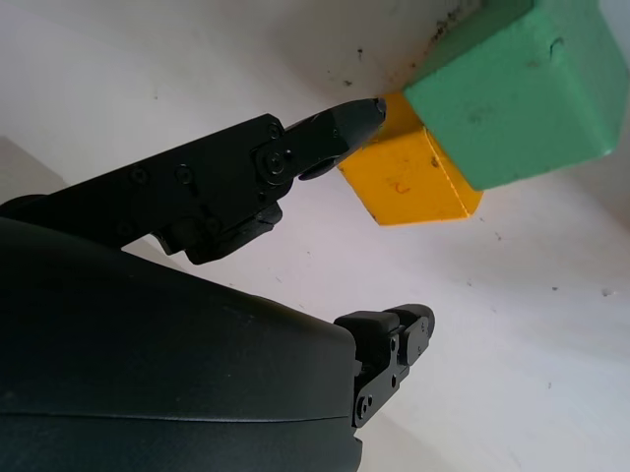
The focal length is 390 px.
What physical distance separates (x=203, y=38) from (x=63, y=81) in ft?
0.739

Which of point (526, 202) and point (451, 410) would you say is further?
point (451, 410)

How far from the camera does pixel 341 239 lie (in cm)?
31.5

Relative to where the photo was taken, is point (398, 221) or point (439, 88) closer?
point (439, 88)

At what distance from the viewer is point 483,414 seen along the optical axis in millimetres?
426

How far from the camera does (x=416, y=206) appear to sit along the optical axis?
163 mm

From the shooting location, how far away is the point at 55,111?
429mm

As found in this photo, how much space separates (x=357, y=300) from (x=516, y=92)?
29.6cm

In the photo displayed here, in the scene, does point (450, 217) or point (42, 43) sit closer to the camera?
point (450, 217)

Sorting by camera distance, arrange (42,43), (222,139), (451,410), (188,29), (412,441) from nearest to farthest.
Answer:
(222,139) < (188,29) < (42,43) < (451,410) < (412,441)

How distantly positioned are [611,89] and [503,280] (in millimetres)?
153

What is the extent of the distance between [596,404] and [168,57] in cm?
40.2

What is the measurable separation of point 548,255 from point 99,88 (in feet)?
1.224

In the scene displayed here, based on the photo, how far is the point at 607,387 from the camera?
0.891 ft

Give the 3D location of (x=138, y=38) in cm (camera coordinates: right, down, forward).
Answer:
(-12.5, -13.4, 25.9)

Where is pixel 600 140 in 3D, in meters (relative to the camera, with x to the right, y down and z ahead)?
(0.077, -0.027, 0.106)

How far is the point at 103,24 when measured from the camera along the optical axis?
10.48 inches

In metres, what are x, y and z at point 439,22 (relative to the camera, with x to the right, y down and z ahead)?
(0.046, -0.085, 0.151)

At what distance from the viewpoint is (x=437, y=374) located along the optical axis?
1.355 feet

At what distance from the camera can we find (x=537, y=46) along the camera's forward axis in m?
0.096

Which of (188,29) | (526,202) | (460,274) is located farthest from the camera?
(460,274)

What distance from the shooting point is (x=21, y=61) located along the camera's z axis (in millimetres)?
379

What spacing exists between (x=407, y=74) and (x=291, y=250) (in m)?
0.236
